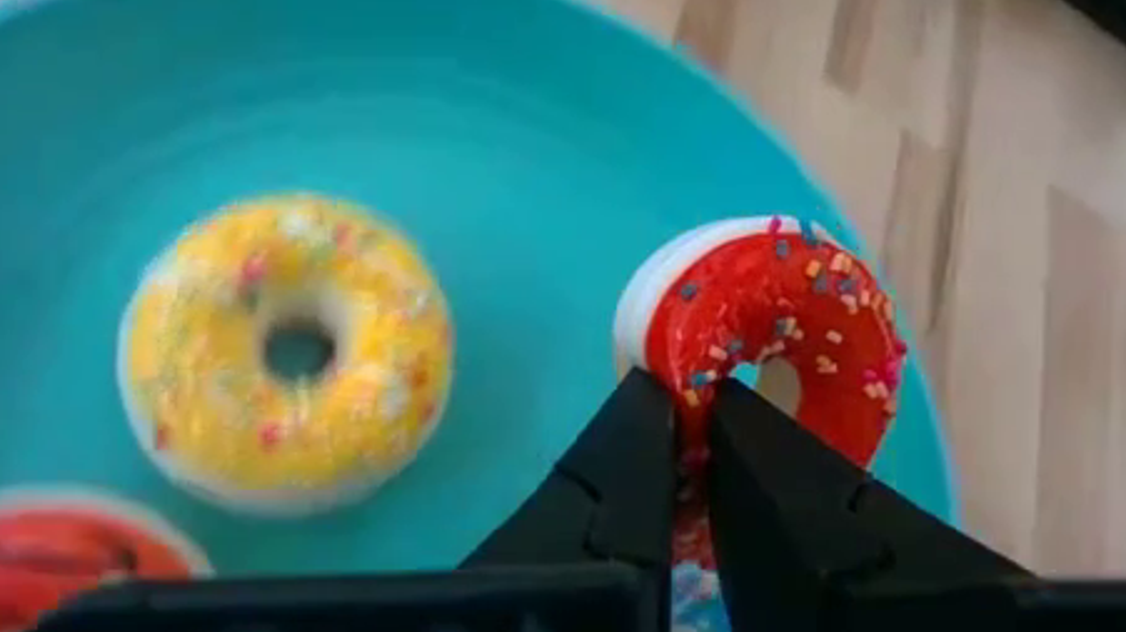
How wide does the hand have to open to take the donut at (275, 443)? 0.047 metres
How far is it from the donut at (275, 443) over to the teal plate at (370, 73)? 0.074 metres
